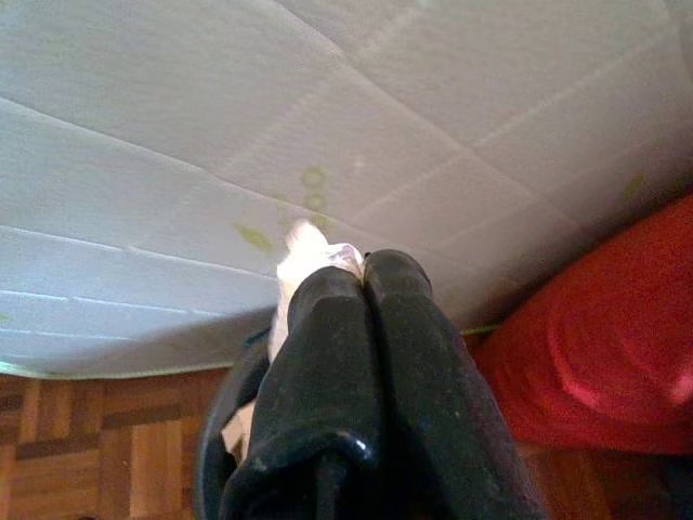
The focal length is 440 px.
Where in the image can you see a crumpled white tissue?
(311, 245)

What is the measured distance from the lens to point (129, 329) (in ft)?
1.566

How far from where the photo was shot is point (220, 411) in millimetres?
431

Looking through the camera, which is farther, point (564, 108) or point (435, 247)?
point (435, 247)

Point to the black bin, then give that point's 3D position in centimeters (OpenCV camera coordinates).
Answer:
[217, 424], at (-12.6, 16.6, 43.0)

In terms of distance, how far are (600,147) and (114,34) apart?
0.283 metres

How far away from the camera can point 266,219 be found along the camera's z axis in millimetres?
291

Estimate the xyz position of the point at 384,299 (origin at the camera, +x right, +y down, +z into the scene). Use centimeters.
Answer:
(0.7, 0.7, 7.4)

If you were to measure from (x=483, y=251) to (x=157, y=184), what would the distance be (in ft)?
1.044

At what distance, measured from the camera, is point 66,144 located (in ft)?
0.630

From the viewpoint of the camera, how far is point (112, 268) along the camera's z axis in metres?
0.317

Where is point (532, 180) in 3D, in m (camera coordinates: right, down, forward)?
(0.134, -0.054, 0.312)

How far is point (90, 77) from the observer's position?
0.533ft

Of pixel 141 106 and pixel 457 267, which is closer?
pixel 141 106

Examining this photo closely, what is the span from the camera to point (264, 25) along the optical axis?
0.515 feet

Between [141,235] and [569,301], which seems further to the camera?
[569,301]

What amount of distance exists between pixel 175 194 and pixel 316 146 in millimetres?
84

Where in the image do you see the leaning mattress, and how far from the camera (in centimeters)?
(217, 131), 20.2 centimeters

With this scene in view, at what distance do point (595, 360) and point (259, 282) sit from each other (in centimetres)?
31.5

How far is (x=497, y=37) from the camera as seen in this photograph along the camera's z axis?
182 mm
